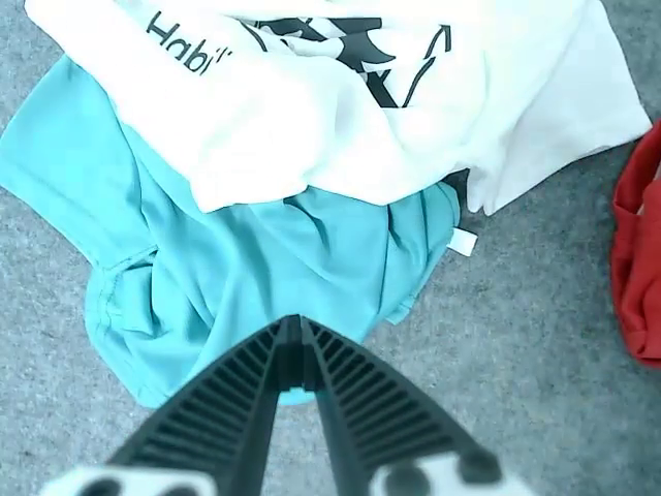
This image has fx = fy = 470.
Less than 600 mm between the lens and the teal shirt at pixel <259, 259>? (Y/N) Y
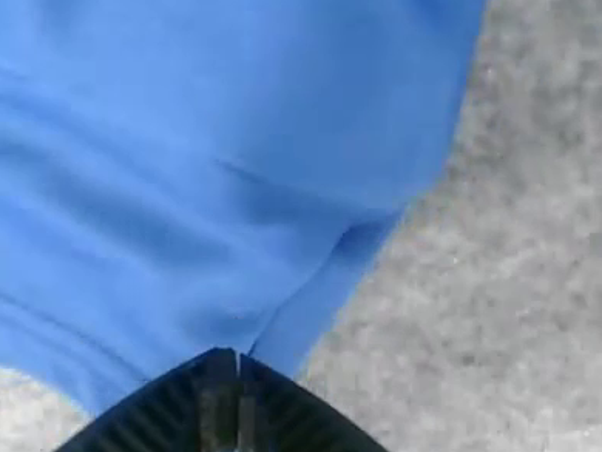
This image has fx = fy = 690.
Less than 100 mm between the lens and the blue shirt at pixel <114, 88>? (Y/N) N
